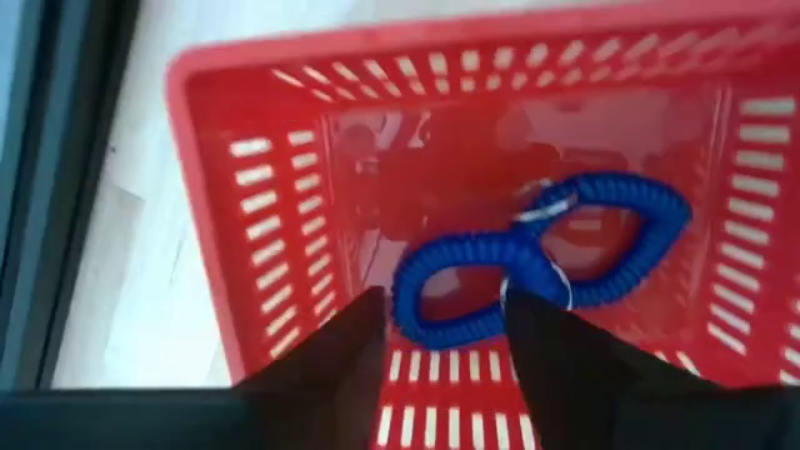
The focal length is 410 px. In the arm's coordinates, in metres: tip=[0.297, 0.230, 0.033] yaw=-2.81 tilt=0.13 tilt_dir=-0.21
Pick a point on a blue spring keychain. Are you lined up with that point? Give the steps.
Blue spring keychain: pixel (538, 255)
Where the gripper would land: (442, 268)
Offset right in the image ≈ 0.029 m
Offset up in the image ≈ 0.006 m
Image right, in the arm's axes = (cos(yaw), sin(yaw)) = (cos(-2.81), sin(-2.81)) = (-0.946, -0.326)
Image up, in the arm's axes = (-sin(yaw), cos(yaw)) = (0.326, -0.946)
Move = offset right × image right + offset up × image up = 0.029 × (-0.946, -0.326) + 0.006 × (0.326, -0.946) = (-0.025, -0.015) m
Target = tip + move = (0.297, 0.230) + (-0.025, -0.015) = (0.272, 0.215) m
Length of the move = √((-0.025)² + (-0.015)²) = 0.029 m
Lined up (within 0.02 m)? 0.029 ≥ 0.02, so no
